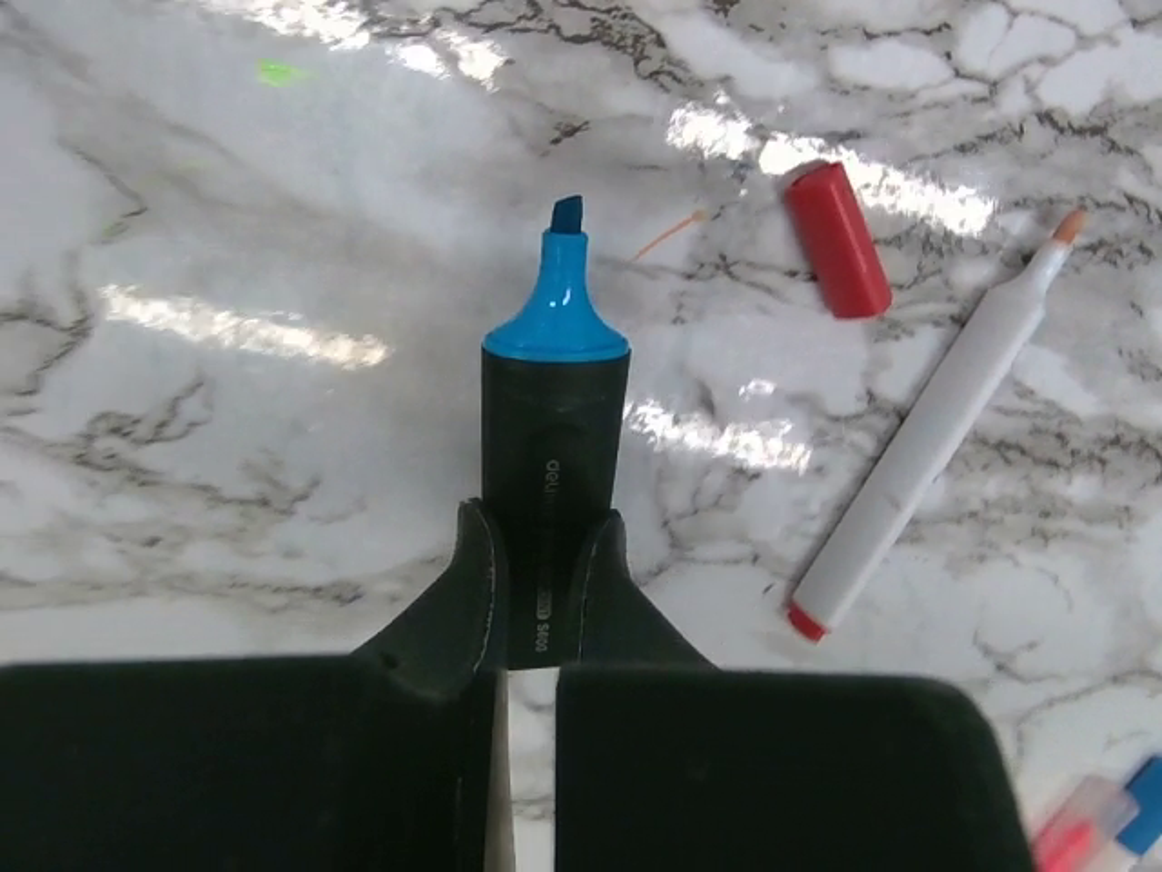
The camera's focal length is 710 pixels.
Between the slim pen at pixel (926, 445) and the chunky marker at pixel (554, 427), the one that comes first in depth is the chunky marker.
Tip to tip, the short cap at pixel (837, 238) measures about 33 millimetres.
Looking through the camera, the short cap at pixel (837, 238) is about 141 millimetres away.
